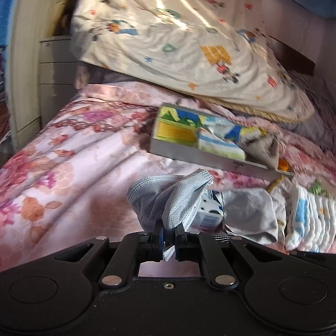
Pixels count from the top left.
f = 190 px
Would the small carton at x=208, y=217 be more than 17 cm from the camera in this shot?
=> Yes
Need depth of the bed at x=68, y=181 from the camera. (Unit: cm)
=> Approximately 26.3 cm
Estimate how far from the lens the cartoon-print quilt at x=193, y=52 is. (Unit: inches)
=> Approximately 24.1 in
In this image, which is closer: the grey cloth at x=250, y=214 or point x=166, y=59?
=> The grey cloth at x=250, y=214
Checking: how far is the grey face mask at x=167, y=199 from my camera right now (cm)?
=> Approximately 13.7 cm
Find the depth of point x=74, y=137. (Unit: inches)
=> Approximately 14.4 in
